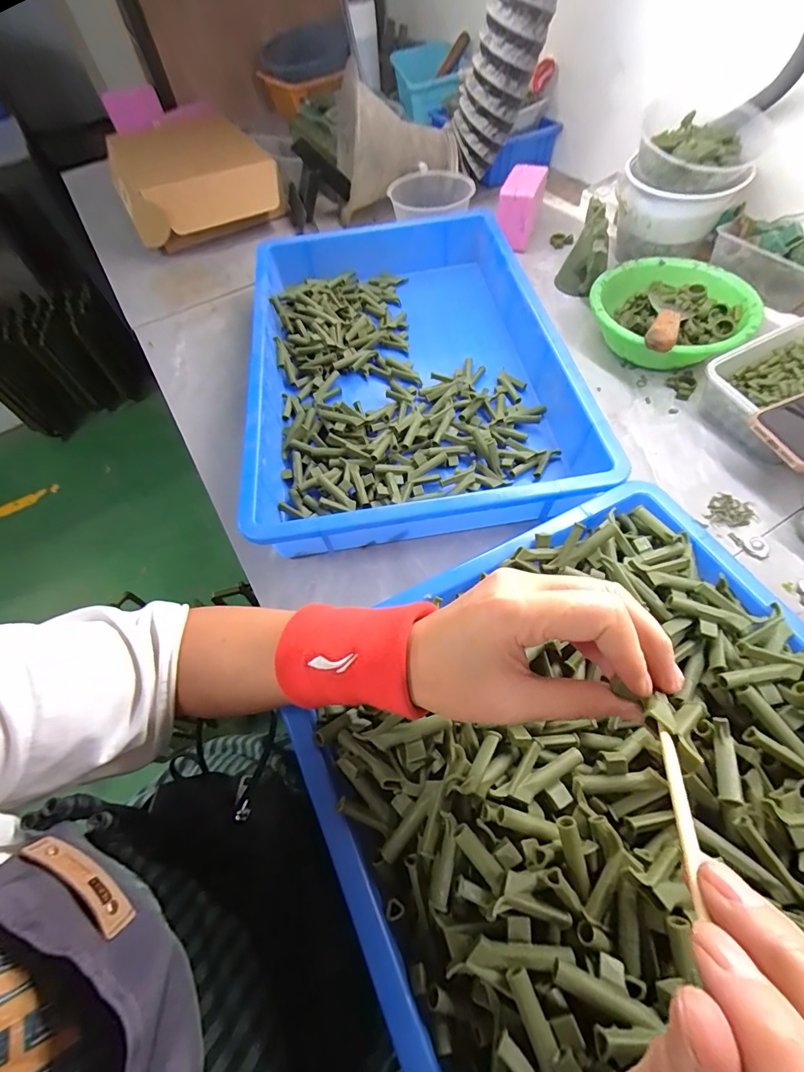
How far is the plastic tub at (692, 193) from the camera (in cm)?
62.5
